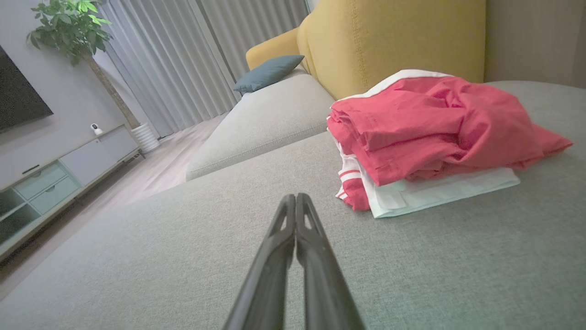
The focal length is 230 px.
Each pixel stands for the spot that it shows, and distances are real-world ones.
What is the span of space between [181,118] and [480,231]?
4.388 m

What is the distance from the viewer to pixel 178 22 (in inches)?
124.88

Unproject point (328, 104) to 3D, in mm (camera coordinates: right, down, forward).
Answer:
(115, -258, 737)

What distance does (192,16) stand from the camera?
10.305ft

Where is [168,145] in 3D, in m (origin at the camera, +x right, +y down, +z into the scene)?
(-1.739, -0.525, 3.122)

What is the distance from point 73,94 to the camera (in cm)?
257.0

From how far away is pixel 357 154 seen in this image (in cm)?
22.8

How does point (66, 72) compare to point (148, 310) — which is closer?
point (148, 310)

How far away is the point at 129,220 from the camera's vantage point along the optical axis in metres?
0.432

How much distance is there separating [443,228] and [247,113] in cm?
89.4

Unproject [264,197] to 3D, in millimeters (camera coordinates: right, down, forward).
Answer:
(-40, 20, 311)

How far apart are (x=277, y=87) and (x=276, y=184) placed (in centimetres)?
112.4

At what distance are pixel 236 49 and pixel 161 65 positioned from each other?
119.4 cm

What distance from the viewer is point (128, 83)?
3531 mm

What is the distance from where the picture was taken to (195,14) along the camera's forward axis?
123.48 inches

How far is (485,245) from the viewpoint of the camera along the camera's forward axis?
16.4 cm

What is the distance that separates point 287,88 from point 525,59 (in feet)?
2.998

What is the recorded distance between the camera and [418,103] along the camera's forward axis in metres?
0.212

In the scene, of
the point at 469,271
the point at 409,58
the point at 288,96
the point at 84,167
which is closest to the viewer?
the point at 469,271

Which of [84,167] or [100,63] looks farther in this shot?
[100,63]

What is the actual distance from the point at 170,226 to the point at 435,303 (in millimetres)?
343

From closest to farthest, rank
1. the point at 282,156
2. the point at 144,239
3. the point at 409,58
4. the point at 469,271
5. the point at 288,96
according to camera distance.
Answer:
the point at 469,271, the point at 144,239, the point at 282,156, the point at 409,58, the point at 288,96

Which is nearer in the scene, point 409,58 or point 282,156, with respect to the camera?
point 282,156
